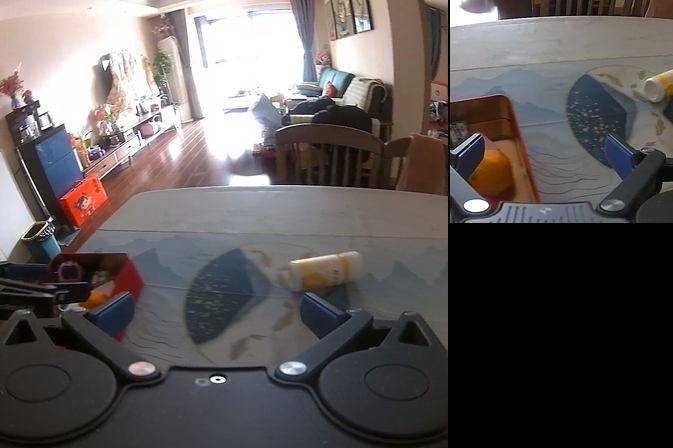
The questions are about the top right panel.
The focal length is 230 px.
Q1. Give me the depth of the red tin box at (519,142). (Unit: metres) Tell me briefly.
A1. The red tin box at (519,142) sits 0.270 metres from the camera.

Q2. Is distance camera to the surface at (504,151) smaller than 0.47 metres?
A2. Yes

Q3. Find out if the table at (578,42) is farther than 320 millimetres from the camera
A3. Yes

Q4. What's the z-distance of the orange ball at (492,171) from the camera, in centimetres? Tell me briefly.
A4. The camera is separated from the orange ball at (492,171) by 23.5 centimetres.

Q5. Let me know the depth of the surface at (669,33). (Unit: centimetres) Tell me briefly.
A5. From the lens, the surface at (669,33) is about 57.8 centimetres away.

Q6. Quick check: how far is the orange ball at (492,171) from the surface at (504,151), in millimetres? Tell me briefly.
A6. The straight-line distance between the orange ball at (492,171) and the surface at (504,151) is 74 millimetres.

